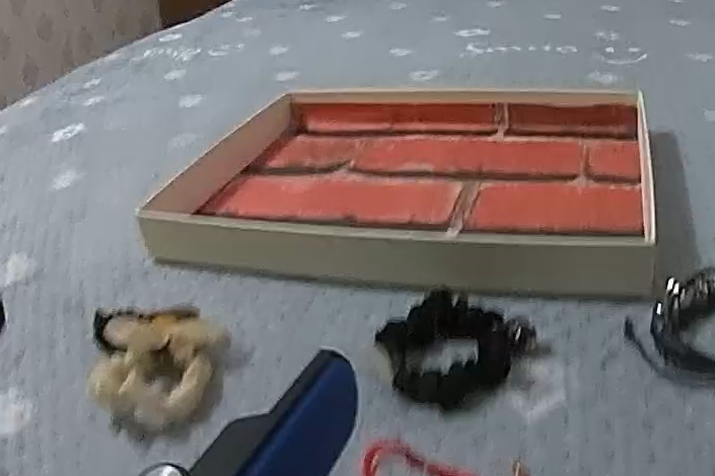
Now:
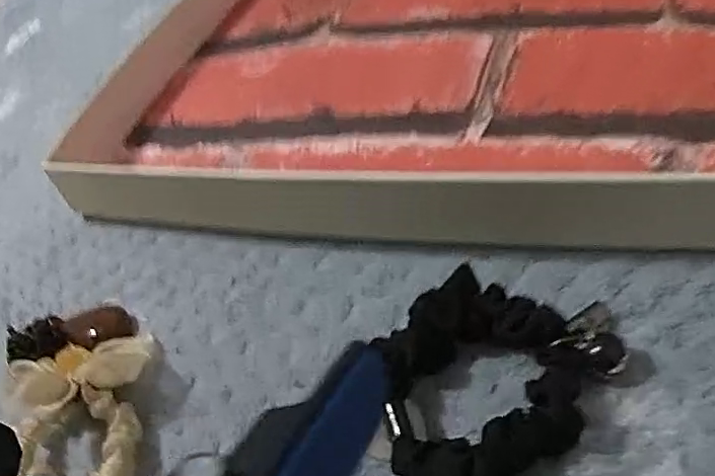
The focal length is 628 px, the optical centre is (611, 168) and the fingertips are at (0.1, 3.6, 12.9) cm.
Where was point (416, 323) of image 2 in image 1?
[414, 316]
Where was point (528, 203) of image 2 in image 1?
[480, 256]
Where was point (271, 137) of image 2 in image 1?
[308, 227]
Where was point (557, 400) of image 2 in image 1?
[494, 350]
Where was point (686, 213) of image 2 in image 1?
[575, 265]
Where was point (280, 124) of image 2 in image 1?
[316, 220]
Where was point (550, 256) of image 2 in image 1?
[494, 296]
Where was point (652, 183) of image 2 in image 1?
[556, 245]
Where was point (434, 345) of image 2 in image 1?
[424, 329]
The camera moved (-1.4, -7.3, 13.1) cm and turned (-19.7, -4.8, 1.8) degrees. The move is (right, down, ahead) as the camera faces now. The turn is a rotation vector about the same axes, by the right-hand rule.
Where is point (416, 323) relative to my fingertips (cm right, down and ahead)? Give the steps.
Same point in image 1: (414, 316)
Lens distortion: small
With the camera's turn undone = (414, 316) rotated by (19.7, 4.8, -1.8) degrees = (476, 101)
Shift in y = 101 − 323 = -222 px
Pixels from centre = 101 − 168 = -67 px
Depth = (focal length × move down − pixels from centre × move ahead) ÷ shift = (628 × (-7.3) − (-67) × 13.1) ÷ (-222) = (-4584.4 − (-877.7)) ÷ (-222) = -3706.7 ÷ (-222) = 16.7 cm
Right of the camera ≈ -5.5 cm
Down from the camera ≈ 4.4 cm
From the fingertips = (right, down, depth) − fingertips = (-5.5, 4.4, 16.7) − (0.1, 3.6, 12.9) = (-5.6, 0.8, 3.8) cm
Would closing now pinch that exact spot? no
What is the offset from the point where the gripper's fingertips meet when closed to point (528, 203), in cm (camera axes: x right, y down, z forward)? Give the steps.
Same point in image 1: (480, 256)
Lens distortion: small
With the camera's turn undone = (480, 256) rotated by (19.7, 4.8, -1.8) degrees = (533, 41)
Shift in y = 41 − 203 = -162 px
Pixels from centre = 41 − 168 = -127 px
Depth = (focal length × move down − pixels from centre × move ahead) ÷ shift = (628 × (-7.3) − (-127) × 13.1) ÷ (-162) = (-4584.4 − (-1663.7)) ÷ (-162) = -2920.7 ÷ (-162) = 18.0 cm
Right of the camera = (x − centre x) × depth ÷ focal length = (528 − 611) × 18.0 ÷ 628 = -2.4 cm
Down from the camera = (y − centre y) × depth ÷ focal length = (203 − 168) × 18.0 ÷ 628 = 1.0 cm
From the fingertips = (right, down, depth) − fingertips = (-2.4, 1.0, 18.0) − (0.1, 3.6, 12.9) = (-2.5, -2.6, 5.1) cm
Would closing now pinch that exact spot? no
